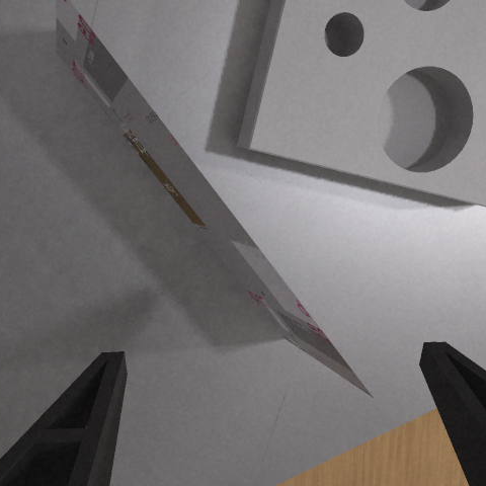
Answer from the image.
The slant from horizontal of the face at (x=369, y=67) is 0 deg.
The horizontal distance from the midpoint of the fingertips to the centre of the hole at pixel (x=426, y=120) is 3.0 inches.
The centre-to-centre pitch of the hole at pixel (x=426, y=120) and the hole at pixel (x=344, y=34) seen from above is 1.4 inches.
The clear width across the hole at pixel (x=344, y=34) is 0.5 inches.
